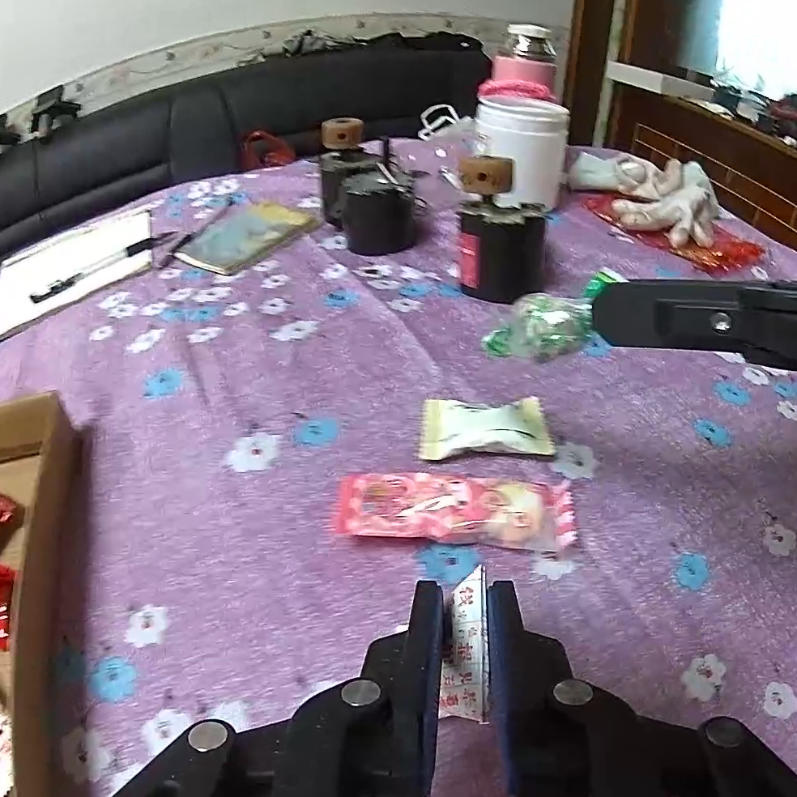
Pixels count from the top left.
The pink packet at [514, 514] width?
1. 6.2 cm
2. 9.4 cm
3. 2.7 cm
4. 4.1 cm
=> 3
